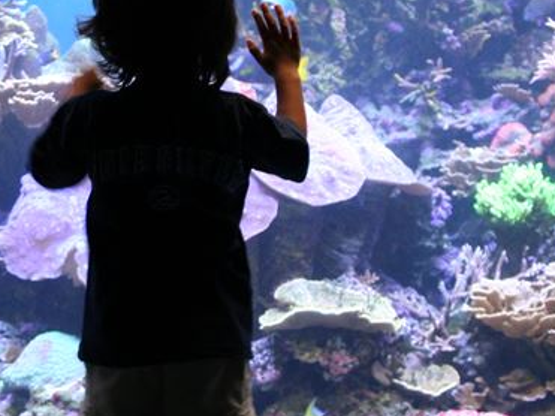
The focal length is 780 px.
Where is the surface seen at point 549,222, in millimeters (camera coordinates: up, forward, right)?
(-92, 6308, 2046)

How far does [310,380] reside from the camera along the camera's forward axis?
495cm

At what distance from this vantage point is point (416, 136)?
287 inches

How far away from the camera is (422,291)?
6116mm

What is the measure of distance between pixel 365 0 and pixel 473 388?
4.24 metres

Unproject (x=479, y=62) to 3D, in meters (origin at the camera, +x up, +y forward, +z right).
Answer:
(1.45, 7.89, 1.94)

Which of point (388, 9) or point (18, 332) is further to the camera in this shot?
point (388, 9)

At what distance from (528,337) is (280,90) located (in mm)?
3732

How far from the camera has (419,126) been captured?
7387 mm

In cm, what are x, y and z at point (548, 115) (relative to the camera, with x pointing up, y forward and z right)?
(84, 727, 237)

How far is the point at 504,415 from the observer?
4881 millimetres

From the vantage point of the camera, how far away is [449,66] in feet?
25.6

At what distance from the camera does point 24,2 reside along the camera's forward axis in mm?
8251

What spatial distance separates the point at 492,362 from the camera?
17.0ft

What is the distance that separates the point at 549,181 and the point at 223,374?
17.9 ft

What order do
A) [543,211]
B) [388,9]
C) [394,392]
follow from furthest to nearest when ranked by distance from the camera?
[388,9], [543,211], [394,392]

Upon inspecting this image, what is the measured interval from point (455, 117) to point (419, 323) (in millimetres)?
2702

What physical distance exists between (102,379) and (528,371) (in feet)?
13.4

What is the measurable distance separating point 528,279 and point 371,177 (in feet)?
4.04

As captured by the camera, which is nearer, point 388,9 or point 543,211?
point 543,211

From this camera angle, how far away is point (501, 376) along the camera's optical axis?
517cm

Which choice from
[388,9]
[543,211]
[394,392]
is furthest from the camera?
[388,9]
